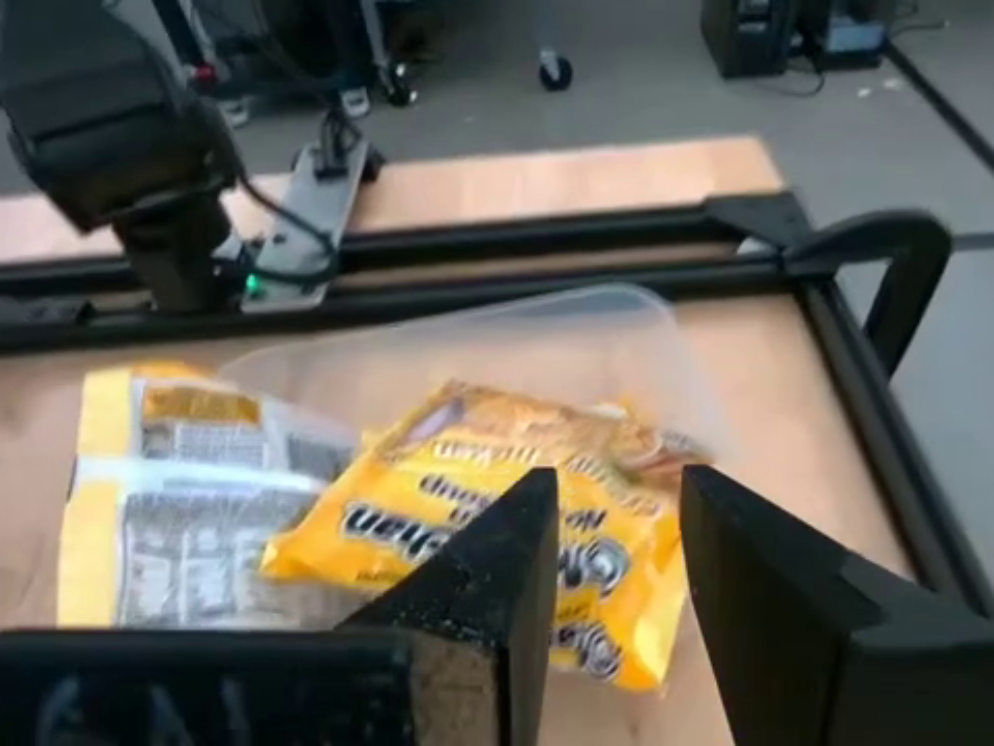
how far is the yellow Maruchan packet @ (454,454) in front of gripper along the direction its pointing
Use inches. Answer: 4.8
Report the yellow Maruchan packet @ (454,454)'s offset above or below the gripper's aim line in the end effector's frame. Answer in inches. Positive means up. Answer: -2.2
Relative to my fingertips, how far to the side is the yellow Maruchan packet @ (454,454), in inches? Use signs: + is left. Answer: +1.8
